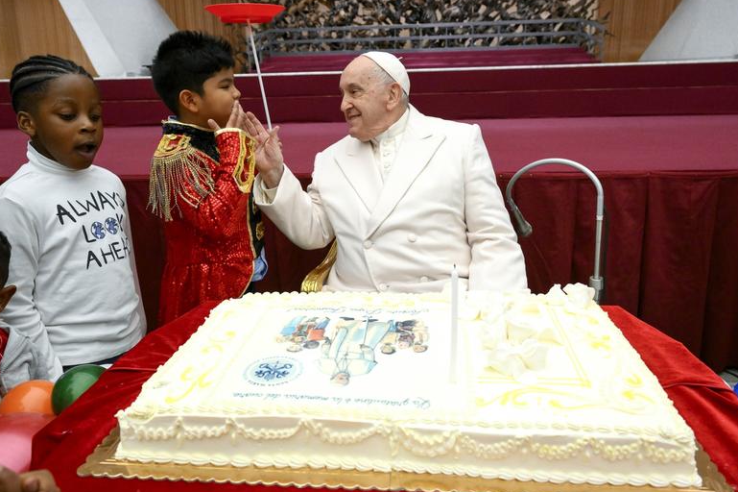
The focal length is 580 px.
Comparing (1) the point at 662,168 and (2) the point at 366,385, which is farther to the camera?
(1) the point at 662,168

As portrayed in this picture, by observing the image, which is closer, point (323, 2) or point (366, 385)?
point (366, 385)

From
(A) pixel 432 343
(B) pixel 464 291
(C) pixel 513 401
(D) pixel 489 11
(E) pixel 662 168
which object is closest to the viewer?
(C) pixel 513 401

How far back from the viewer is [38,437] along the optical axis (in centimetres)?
110

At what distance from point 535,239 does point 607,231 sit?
2.08 feet

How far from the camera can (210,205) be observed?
1711 millimetres

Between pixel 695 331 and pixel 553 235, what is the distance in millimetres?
765

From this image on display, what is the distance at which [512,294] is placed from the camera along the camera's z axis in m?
1.44

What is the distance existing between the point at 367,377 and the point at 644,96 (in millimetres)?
3021

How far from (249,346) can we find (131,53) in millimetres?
3948

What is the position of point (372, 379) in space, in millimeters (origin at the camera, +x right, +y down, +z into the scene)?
(7, 236, 1034)

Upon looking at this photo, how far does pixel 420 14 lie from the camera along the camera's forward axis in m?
4.50

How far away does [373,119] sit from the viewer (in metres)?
1.89

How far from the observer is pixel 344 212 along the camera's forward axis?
191 centimetres

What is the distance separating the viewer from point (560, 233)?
244cm

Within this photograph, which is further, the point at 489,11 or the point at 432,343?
the point at 489,11

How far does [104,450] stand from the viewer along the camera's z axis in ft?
3.27

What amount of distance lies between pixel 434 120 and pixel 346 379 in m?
1.21

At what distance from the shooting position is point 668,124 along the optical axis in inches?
122

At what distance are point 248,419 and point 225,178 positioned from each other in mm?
960

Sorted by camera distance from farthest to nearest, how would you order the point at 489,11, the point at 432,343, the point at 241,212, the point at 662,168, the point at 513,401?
the point at 489,11
the point at 662,168
the point at 241,212
the point at 432,343
the point at 513,401

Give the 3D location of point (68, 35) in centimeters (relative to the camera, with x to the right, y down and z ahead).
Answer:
(-263, -185, 509)

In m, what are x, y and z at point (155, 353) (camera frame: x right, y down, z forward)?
(-0.50, 0.25, 1.37)
